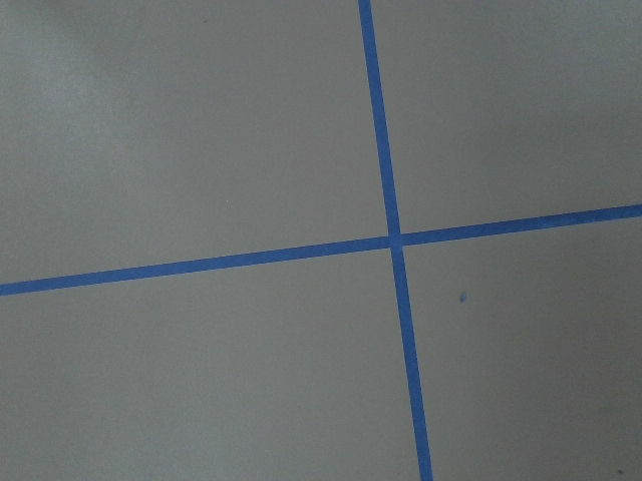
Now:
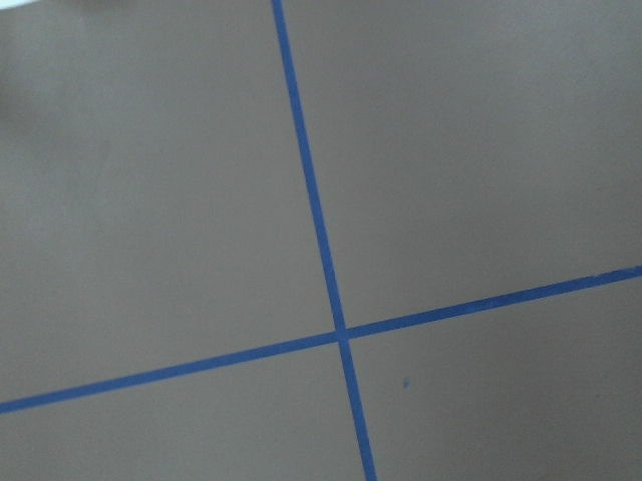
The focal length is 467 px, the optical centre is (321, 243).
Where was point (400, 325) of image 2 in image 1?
[462, 235]
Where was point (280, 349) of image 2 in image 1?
[325, 251]
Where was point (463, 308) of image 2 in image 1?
[535, 221]
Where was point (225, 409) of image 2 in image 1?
[259, 311]
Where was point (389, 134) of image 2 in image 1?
[469, 18]
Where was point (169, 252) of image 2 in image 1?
[207, 134]
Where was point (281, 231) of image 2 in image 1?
[335, 121]
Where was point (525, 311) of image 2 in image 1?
[604, 230]
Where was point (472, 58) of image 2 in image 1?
out of view
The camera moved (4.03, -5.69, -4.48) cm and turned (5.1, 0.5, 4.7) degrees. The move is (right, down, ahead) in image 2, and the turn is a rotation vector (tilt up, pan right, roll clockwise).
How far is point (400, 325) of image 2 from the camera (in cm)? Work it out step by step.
Match in image 1: (462, 235)
Lens distortion: small
Without the rotation = (462, 235) rotated by (-5.1, -0.5, -4.7) degrees = (458, 265)
Disparity in y = 265 - 325 = -60 px
Pixels from centre = 265 - 243 = 22 px
Depth = (focal length × move down - pixels from centre × move ahead) / disparity = (467 × (-5.69) - 22 × (-4.48)) / (-60) = (-2657.23 - (-98.56)) / (-60) = -2558.67 / (-60) = 42.6 cm
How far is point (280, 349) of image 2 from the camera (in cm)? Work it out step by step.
Match in image 1: (325, 251)
Lens distortion: small
Without the rotation = (325, 251) rotated by (-5.1, -0.5, -4.7) degrees = (323, 293)
Disparity in y = 293 - 349 = -56 px
Pixels from centre = 293 - 243 = 50 px
Depth = (focal length × move down - pixels from centre × move ahead) / disparity = (467 × (-5.69) - 50 × (-4.48)) / (-56) = (-2657.23 - (-224)) / (-56) = -2433.23 / (-56) = 43.5 cm
